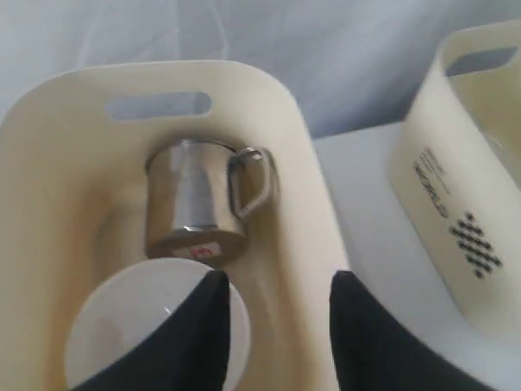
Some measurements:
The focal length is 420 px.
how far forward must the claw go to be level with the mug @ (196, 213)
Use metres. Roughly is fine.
0.18
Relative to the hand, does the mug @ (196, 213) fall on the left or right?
left
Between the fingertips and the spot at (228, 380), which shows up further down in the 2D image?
the spot at (228, 380)
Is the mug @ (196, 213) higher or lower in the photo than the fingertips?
higher
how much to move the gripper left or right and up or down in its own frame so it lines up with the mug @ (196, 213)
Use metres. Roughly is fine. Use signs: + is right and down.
(-0.06, 0.05)
